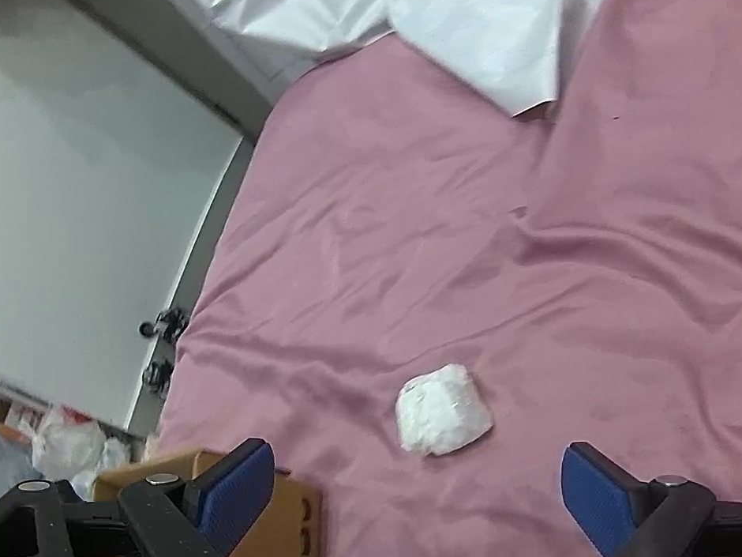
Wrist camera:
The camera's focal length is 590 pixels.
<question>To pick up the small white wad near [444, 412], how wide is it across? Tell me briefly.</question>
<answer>The real width of the small white wad near [444, 412] is roughly 4.6 centimetres.</answer>
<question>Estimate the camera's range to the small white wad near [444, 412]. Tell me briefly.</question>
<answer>The small white wad near [444, 412] appears at a camera distance of 28.8 centimetres.</answer>
